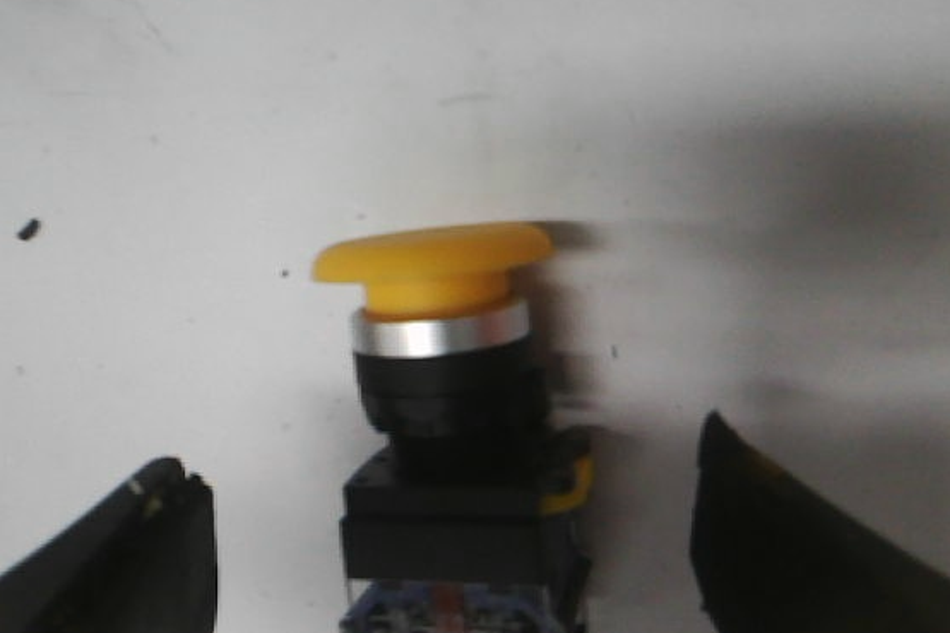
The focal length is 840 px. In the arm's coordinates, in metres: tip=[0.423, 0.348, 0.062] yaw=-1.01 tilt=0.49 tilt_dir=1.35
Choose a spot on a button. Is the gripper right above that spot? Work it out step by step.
Button: pixel (456, 457)
Where the gripper would land: (480, 492)
Offset right in the image ≈ -0.005 m
Offset up in the image ≈ 0.004 m
Image right, in the arm's axes = (cos(yaw), sin(yaw)) = (cos(-1.01), sin(-1.01)) = (0.532, -0.847)
Image up, in the arm's axes = (-sin(yaw), cos(yaw)) = (0.847, 0.532)
Move = offset right × image right + offset up × image up = -0.005 × (0.532, -0.847) + 0.004 × (0.847, 0.532) = (0.001, 0.006) m
New position = tip + move = (0.423, 0.348) + (0.001, 0.006) = (0.424, 0.354) m
Distance to move = √(0.001² + 0.006²) = 0.006 m
Lined up (within 0.02 m)? 0.006 < 0.02, so yes
